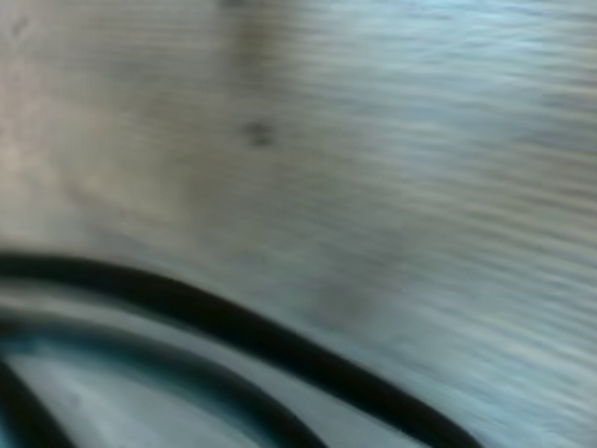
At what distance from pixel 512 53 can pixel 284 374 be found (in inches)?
4.38

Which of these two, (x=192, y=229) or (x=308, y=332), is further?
(x=192, y=229)

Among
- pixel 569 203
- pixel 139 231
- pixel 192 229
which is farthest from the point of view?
pixel 139 231

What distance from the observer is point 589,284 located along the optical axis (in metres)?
0.12

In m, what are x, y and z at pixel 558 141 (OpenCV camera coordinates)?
(0.046, -0.015, 0.121)

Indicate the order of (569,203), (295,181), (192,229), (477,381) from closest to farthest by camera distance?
1. (569,203)
2. (477,381)
3. (295,181)
4. (192,229)

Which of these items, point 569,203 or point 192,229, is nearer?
point 569,203

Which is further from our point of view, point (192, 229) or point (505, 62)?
point (192, 229)

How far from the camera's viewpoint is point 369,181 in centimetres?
15.7

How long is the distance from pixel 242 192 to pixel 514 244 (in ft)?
0.27

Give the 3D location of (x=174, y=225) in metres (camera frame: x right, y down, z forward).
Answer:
(-0.036, 0.001, 0.220)

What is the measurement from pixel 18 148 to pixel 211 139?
0.12m

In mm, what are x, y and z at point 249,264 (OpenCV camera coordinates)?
(-13, 11, 197)

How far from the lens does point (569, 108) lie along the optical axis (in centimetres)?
11.8

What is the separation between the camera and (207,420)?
9.39 inches

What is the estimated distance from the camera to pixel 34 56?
25.4 centimetres

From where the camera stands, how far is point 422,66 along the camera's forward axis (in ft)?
0.46

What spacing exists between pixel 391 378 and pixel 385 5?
8.5 centimetres

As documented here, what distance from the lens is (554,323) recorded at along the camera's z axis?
0.13 m

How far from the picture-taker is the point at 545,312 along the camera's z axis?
5.19 inches

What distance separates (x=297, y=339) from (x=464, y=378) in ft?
0.17

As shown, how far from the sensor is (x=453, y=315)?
14.9 centimetres
